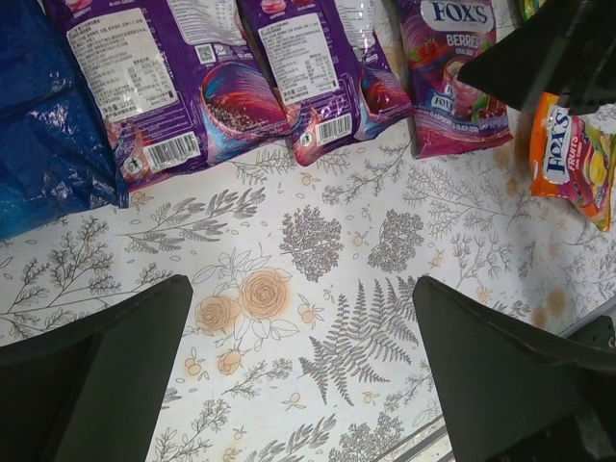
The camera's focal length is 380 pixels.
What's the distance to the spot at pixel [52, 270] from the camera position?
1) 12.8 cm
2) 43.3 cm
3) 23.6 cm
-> 3
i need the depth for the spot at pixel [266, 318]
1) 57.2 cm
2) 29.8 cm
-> 2
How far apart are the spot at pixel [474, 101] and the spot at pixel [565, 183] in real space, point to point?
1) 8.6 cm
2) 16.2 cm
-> 2
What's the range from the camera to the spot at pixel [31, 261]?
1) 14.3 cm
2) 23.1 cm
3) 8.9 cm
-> 2
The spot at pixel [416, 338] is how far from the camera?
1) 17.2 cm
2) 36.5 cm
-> 2
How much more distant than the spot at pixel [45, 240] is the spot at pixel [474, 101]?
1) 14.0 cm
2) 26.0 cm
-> 1
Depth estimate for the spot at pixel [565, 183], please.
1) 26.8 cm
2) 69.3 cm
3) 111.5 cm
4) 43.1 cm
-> 4
